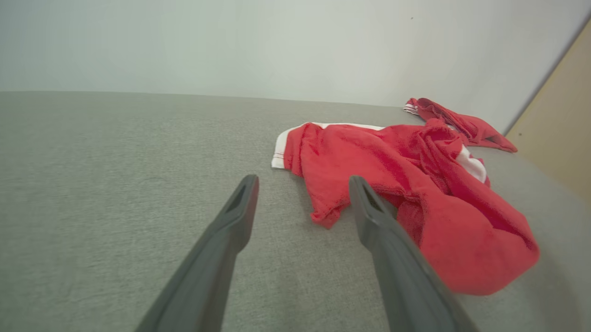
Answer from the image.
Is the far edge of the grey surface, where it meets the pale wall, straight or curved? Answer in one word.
Straight
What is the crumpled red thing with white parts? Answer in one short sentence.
It is a piece of red and white fabric, probably clothing.
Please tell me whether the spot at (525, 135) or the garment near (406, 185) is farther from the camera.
The spot at (525, 135)
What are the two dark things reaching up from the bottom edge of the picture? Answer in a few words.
Gripper fingers
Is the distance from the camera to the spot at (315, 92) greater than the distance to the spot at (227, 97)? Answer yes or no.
Yes
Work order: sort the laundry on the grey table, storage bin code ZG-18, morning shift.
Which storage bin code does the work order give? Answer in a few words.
Bin code ZG-18
